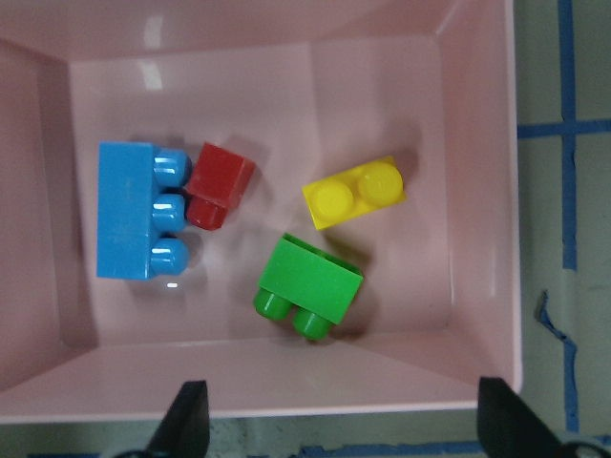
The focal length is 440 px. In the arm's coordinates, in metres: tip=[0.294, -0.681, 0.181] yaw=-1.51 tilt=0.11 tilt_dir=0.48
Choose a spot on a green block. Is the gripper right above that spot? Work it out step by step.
Green block: at (302, 276)
Spot straight below the gripper: (335, 311)
Error right in the image ≈ -0.022 m
Error up in the image ≈ 0.024 m
Image right, in the arm's axes = (cos(yaw), sin(yaw)) = (cos(-1.51), sin(-1.51)) = (0.061, -0.998)
Image up, in the arm's axes = (-sin(yaw), cos(yaw)) = (0.998, 0.061)
Move = error right × image right + error up × image up = -0.022 × (0.061, -0.998) + 0.024 × (0.998, 0.061) = (0.023, 0.023) m
Goal = tip + move = (0.294, -0.681) + (0.023, 0.023) = (0.317, -0.658) m
Length of the move = √(0.023² + 0.023²) = 0.033 m
Lined up (within 0.02 m)? 0.033 ≥ 0.02, so no
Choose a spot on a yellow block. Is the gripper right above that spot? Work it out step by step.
Yellow block: at (348, 195)
Spot straight below the gripper: (335, 311)
Error right in the image ≈ 0.010 m
Error up in the image ≈ 0.078 m
Image right, in the arm's axes = (cos(yaw), sin(yaw)) = (cos(-1.51), sin(-1.51)) = (0.061, -0.998)
Image up, in the arm's axes = (-sin(yaw), cos(yaw)) = (0.998, 0.061)
Move = error right × image right + error up × image up = 0.010 × (0.061, -0.998) + 0.078 × (0.998, 0.061) = (0.078, -0.005) m
Goal = tip + move = (0.294, -0.681) + (0.078, -0.005) = (0.372, -0.686) m
Length of the move = √(0.078² + (-0.005)²) = 0.078 m
Lined up (within 0.02 m)? 0.078 ≥ 0.02, so no
